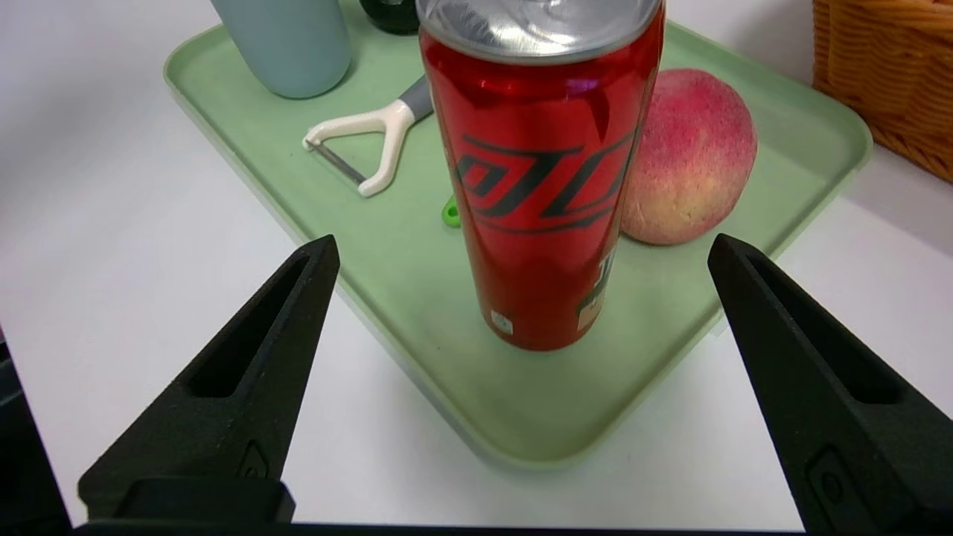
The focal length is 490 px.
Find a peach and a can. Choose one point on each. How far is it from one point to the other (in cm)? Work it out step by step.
Peach: pixel (693, 155), depth ≈ 19.6 cm
Can: pixel (542, 172), depth ≈ 11.6 cm
Gap across the image ≈ 7.5 cm
Depth gap = 19.6 − 11.6 = 8.0 cm
Straight-line distance = √(gap across the image² + depth gap²) = √(7.5² + 8.0²) = 11.0 cm
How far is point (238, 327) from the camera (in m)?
0.09
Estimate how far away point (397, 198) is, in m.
0.27
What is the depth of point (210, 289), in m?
0.24
